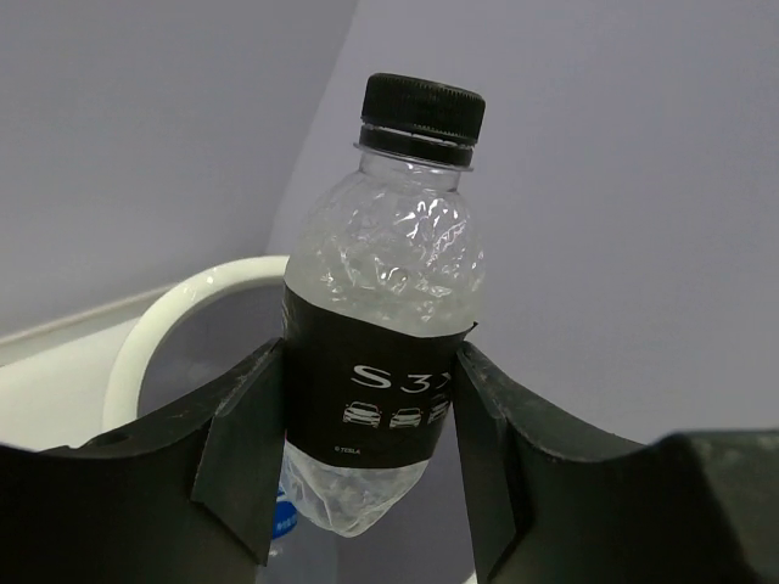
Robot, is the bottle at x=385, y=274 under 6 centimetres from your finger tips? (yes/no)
yes

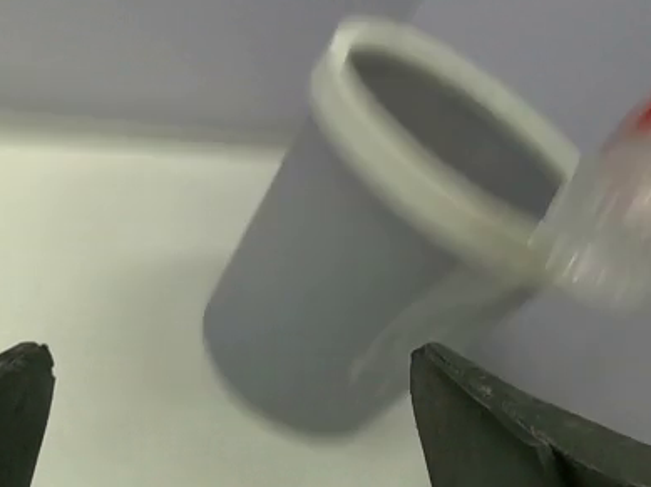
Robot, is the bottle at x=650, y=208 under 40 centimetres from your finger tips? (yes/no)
yes

